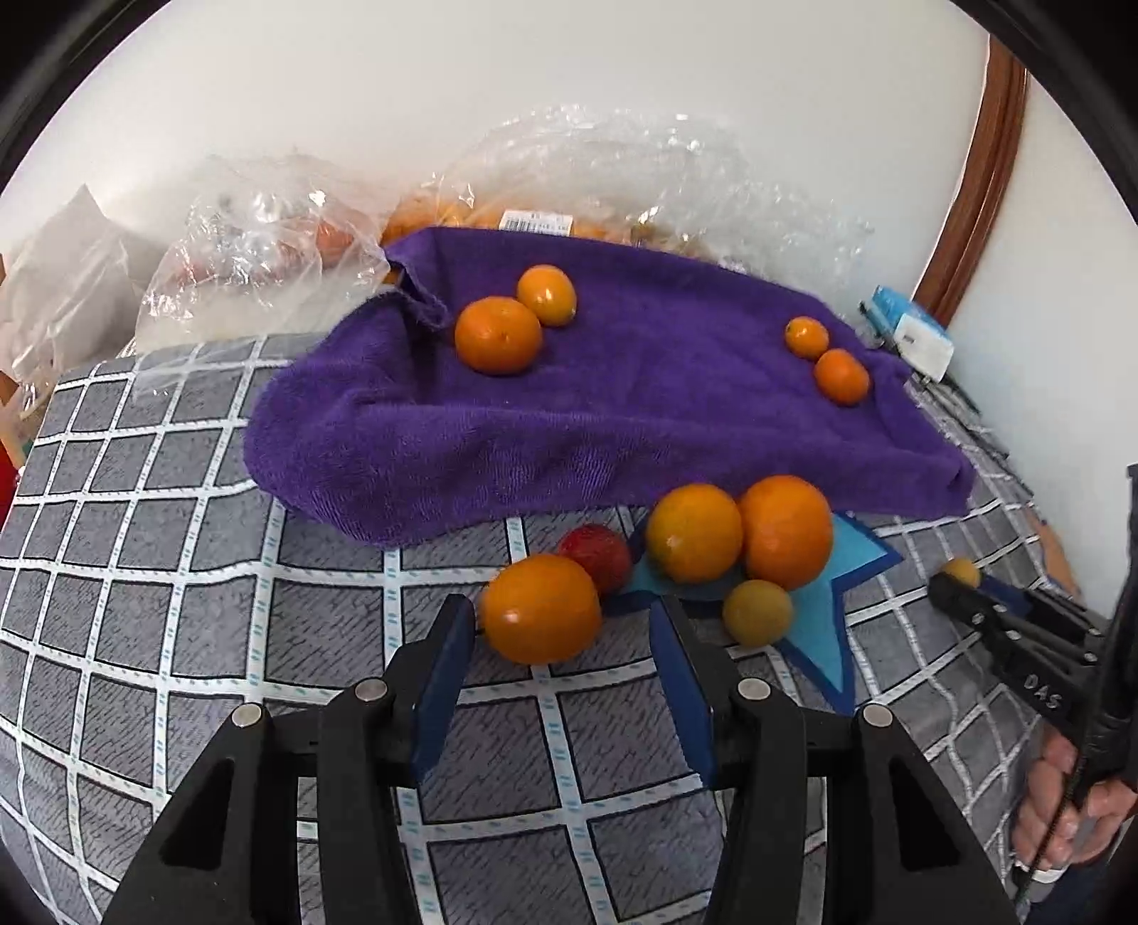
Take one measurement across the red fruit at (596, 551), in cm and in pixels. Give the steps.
Physical span ≈ 2.3 cm
Opposite edges: (574, 529), (626, 581)
Span in pixels = √((626 − 574)² + (581 − 529)²) = 74 px
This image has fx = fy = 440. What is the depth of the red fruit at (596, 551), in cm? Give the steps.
Depth = focal length × physical span / span in pixels = 440 × 2.3 / 74 = 13.7 cm
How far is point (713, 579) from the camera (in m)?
0.139
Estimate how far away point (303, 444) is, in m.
0.108
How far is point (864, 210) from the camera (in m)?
0.385
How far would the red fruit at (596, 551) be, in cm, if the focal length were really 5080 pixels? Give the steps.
Depth = focal length × physical span / span in pixels = 5080 × 2.3 / 74 = 157.9 cm
